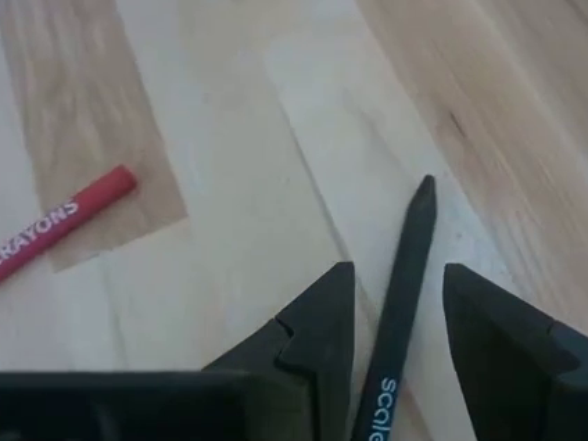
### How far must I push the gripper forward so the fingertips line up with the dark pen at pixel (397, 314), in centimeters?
1.7 cm.

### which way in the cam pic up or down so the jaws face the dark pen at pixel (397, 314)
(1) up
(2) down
(2) down

